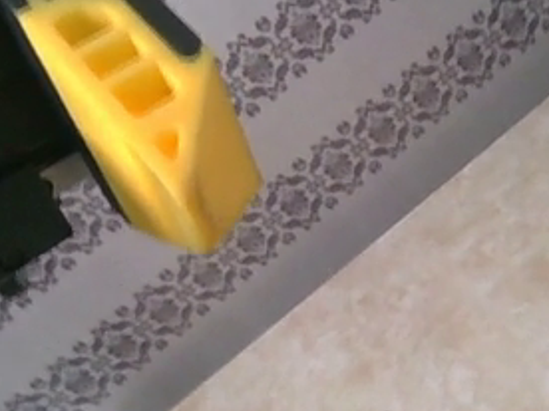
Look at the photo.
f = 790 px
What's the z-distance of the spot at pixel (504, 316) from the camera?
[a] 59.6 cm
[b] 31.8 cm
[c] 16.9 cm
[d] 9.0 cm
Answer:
a
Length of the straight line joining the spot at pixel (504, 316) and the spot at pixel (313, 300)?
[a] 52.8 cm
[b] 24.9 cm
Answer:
b
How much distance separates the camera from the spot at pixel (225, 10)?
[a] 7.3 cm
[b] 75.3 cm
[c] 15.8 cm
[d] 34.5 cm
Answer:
b
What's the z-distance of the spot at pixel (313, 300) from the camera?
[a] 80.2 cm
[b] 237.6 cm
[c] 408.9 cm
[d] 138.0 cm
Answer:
a
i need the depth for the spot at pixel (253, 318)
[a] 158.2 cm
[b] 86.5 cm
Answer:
b
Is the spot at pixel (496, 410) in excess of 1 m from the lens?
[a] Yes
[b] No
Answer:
b
